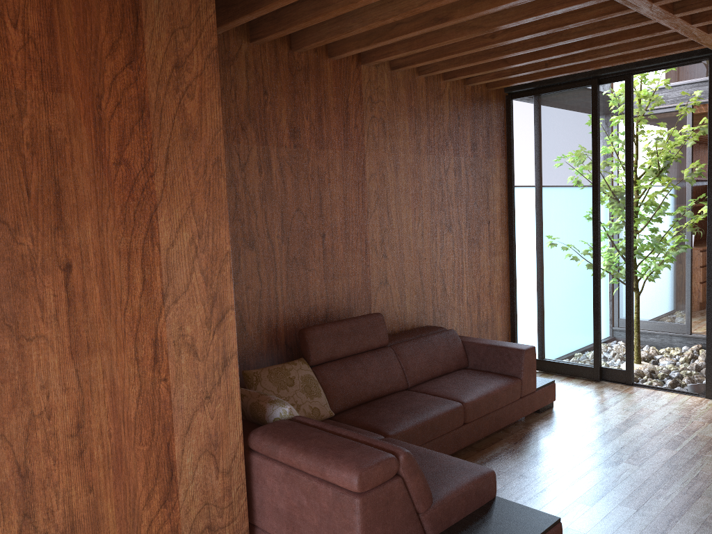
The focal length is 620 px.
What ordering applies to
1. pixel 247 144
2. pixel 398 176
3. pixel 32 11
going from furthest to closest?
pixel 398 176 → pixel 247 144 → pixel 32 11

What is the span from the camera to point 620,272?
4589 mm

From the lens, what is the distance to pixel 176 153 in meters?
2.09

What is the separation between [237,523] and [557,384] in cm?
309

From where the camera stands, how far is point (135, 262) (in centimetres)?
200

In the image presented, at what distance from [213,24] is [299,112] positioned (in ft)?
4.47

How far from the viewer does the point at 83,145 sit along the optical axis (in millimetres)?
1869

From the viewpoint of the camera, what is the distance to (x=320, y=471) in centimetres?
207

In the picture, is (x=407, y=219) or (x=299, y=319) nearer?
(x=299, y=319)

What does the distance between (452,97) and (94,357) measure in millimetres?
3392

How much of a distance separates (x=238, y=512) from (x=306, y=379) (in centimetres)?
96

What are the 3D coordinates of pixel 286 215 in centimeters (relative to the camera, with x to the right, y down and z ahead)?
(-45, -31, 348)

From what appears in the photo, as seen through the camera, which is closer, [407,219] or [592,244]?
[407,219]

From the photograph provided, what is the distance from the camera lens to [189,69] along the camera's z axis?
211 centimetres

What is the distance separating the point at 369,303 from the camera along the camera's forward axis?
3990 mm

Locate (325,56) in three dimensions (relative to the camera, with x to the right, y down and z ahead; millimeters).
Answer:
(-243, -1264, 3644)

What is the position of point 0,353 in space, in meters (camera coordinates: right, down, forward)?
(-1.02, 0.23, 1.73)

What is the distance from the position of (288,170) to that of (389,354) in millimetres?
1234

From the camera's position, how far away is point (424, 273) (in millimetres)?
4378

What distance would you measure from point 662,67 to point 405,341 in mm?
2588

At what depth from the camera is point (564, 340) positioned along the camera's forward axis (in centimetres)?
491

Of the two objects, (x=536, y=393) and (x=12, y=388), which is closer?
(x=12, y=388)

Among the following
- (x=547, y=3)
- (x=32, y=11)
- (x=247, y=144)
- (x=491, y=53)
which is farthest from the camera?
(x=491, y=53)
